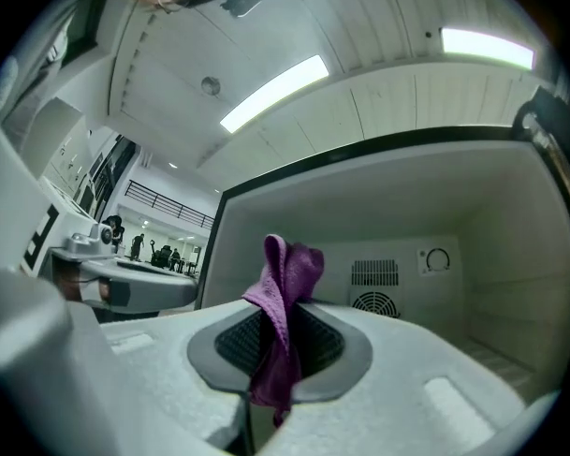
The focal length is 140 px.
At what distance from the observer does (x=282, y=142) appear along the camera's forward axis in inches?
71.32

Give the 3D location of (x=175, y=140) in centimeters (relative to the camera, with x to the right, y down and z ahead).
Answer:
(-181.1, -143.4, 176.8)

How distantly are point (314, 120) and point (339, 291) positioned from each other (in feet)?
6.154

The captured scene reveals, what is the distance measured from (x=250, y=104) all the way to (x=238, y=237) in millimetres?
1444

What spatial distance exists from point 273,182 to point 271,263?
3.74 inches

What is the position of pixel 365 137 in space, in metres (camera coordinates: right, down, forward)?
(1.071, -1.205, 1.539)

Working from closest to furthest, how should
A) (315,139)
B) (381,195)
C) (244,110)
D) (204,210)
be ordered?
(381,195) → (244,110) → (315,139) → (204,210)

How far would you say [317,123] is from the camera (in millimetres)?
1477

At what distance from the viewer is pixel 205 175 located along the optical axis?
2561 millimetres

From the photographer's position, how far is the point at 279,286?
9.6 centimetres

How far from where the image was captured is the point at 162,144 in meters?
1.805

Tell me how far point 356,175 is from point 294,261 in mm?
89

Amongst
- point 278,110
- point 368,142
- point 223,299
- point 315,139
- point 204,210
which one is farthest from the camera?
point 204,210

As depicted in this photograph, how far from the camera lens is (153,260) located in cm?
341.7

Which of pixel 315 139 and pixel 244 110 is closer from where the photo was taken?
pixel 244 110

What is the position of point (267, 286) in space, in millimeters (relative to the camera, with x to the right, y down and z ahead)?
(-13, 41, 96)

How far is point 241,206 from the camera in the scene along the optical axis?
194mm

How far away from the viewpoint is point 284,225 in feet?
0.785

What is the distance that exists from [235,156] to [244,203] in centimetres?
233.7

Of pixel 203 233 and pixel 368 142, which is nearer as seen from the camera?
pixel 368 142

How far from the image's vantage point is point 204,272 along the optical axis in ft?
0.571

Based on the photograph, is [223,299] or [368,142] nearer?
[368,142]

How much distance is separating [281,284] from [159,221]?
603.4cm
